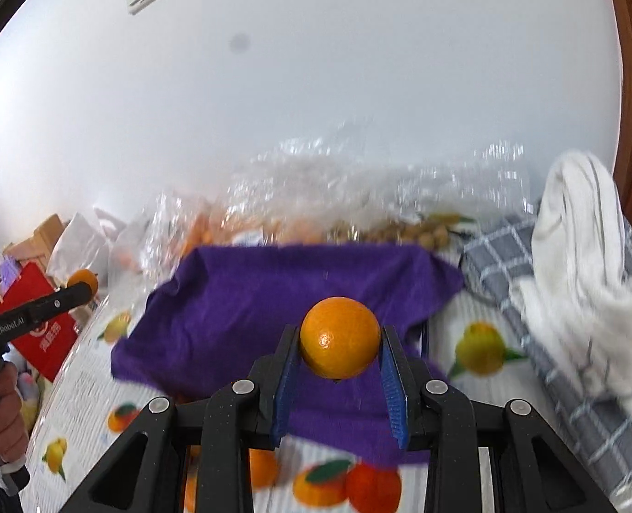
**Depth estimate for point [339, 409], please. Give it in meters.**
0.211 meters

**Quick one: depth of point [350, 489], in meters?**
0.159 meters

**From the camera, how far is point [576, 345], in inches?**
5.8 inches

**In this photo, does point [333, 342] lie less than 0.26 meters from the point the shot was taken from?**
Yes

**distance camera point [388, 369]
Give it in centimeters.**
9.1 centimeters

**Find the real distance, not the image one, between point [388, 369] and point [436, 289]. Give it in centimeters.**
19.0 centimeters

